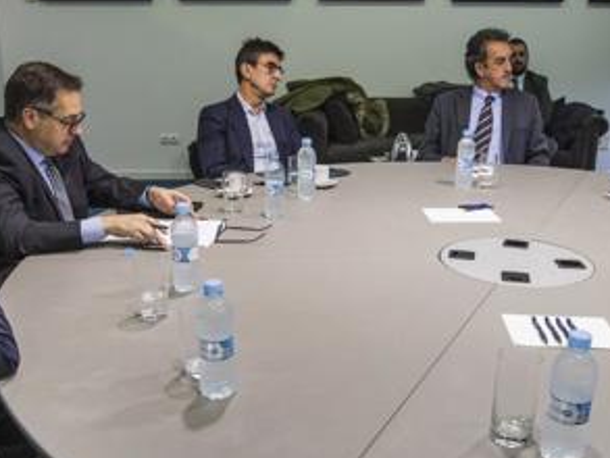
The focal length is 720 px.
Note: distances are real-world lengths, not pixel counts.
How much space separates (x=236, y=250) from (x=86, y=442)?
112 cm

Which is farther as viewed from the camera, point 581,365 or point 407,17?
point 407,17

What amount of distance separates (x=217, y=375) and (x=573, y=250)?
1.41 meters

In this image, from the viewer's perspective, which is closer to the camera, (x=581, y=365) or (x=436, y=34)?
(x=581, y=365)

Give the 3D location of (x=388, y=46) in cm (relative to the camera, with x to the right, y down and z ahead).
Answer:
(70, -155, 638)

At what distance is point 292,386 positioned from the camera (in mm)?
1463

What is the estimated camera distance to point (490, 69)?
12.2 feet

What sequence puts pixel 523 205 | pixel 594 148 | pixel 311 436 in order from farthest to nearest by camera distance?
pixel 594 148, pixel 523 205, pixel 311 436

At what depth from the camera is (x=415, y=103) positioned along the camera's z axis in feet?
20.5

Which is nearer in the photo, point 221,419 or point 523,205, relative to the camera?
point 221,419

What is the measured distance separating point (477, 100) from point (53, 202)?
7.82 ft

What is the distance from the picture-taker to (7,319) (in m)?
1.66

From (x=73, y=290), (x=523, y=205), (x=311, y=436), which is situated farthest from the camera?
(x=523, y=205)

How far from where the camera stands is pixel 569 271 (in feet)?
7.14

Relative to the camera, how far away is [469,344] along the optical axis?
1671 mm

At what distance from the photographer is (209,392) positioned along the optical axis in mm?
1426

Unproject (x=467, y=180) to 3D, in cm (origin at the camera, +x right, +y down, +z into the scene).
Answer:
(70, -21, 322)

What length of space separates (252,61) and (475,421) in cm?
262

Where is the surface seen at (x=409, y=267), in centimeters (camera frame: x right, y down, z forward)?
(31, 12, 219)

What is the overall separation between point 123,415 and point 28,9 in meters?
5.61

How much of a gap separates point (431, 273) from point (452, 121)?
1991 mm

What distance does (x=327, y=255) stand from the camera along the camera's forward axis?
2.29 meters

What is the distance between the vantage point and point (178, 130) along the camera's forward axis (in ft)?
21.2
